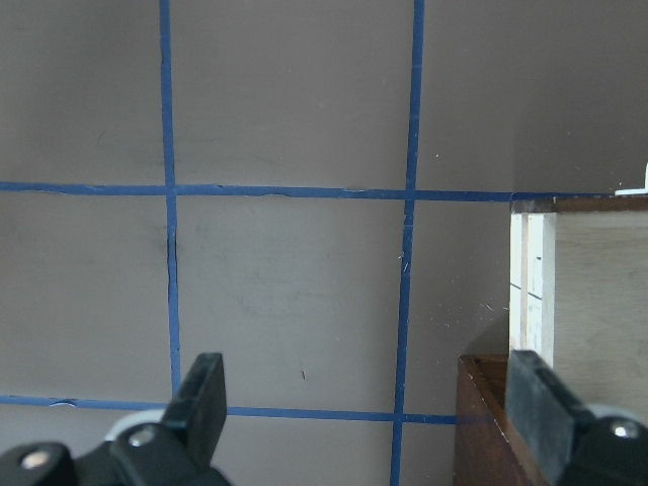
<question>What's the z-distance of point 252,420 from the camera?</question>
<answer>20.0 inches</answer>
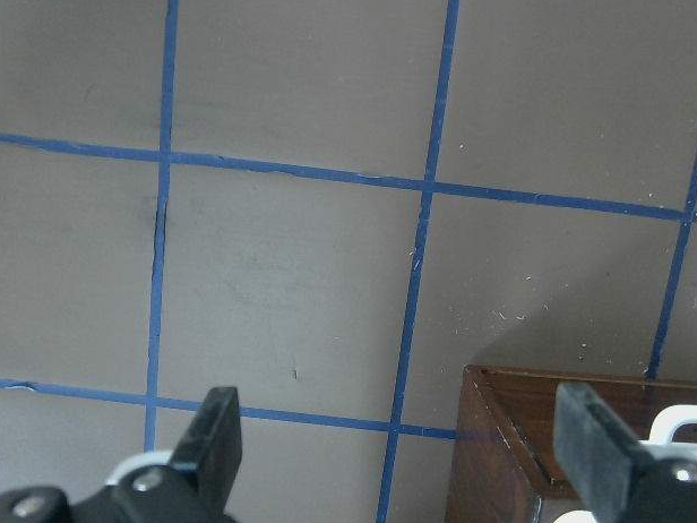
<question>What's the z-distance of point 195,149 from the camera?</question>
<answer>18.7 inches</answer>
